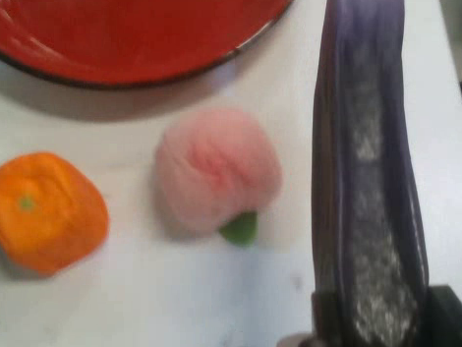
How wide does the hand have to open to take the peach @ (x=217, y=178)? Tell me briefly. Probably around 0.067 meters.
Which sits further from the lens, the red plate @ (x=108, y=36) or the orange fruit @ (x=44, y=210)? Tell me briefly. The red plate is the farther one.
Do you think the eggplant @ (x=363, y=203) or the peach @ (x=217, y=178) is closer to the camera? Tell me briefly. Going with the eggplant.
